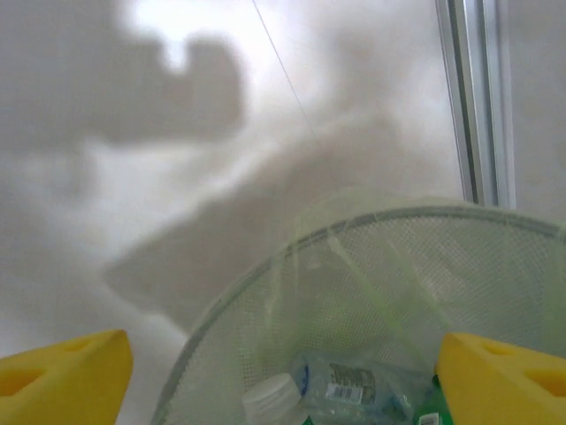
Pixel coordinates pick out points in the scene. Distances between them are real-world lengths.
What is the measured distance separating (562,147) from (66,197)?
17.00 inches

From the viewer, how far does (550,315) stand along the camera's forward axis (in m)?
0.210

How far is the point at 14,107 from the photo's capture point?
24.6 centimetres

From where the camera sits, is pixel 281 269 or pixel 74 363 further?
pixel 281 269

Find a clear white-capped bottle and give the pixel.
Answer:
[340,390]

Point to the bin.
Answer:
(380, 222)

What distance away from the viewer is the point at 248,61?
281mm

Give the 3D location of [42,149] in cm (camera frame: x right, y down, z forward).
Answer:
(-18.4, -5.1, 26.4)

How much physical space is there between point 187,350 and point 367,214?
15.6 cm

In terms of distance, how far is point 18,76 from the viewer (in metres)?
0.238

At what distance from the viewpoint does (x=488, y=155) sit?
1.219 feet

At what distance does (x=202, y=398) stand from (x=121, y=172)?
0.188 meters

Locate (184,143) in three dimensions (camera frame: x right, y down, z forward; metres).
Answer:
(-0.084, -0.061, 0.295)

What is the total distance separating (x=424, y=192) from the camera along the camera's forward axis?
402mm

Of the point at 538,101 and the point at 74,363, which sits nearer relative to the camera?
the point at 74,363

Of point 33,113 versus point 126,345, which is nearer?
point 126,345

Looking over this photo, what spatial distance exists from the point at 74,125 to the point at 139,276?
0.151 m

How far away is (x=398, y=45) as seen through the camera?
31.3cm

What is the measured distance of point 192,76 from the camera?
0.897 feet
